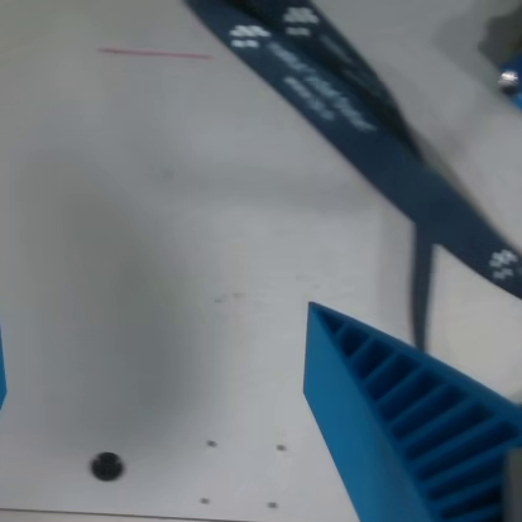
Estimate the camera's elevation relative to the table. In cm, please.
33.1 cm
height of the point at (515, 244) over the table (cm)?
0.0 cm
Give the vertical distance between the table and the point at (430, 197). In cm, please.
1.5 cm
